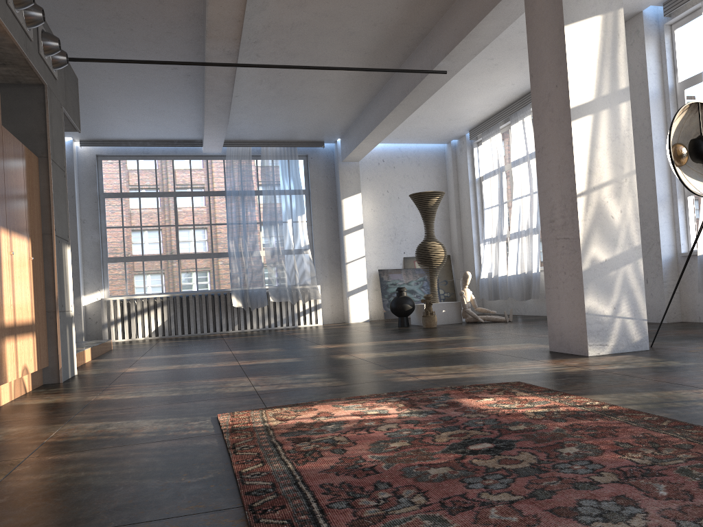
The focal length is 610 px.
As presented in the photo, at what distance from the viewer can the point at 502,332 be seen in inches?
309

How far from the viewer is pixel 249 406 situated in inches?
142

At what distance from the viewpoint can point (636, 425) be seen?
98.7 inches

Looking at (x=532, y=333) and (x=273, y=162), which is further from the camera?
(x=273, y=162)

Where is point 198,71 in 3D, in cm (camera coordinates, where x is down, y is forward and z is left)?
(-296, 876, 258)

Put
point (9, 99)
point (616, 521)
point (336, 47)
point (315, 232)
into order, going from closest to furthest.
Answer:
1. point (616, 521)
2. point (9, 99)
3. point (336, 47)
4. point (315, 232)

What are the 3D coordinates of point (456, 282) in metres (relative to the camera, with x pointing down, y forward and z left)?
(0.13, 14.10, -1.83)

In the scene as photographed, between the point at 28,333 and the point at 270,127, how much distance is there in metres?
7.77

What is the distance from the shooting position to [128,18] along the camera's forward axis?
703 centimetres

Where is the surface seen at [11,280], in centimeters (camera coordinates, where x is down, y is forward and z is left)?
(3, 450, 271)

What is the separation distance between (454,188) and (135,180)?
685 centimetres

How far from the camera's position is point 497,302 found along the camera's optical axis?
1269cm

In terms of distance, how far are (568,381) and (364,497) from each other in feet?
7.44

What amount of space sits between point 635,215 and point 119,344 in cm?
892

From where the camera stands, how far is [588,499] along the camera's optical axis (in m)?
1.70

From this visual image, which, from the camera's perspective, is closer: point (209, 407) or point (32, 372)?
point (209, 407)

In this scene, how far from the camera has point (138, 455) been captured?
8.49ft

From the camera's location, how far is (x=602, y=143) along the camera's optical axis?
5.01 m

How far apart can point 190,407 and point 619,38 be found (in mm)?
4447

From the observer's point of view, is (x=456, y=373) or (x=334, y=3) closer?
(x=456, y=373)

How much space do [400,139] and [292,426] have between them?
37.0 feet

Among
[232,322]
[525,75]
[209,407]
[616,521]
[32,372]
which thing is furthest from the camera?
[232,322]

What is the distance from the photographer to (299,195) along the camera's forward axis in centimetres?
1304
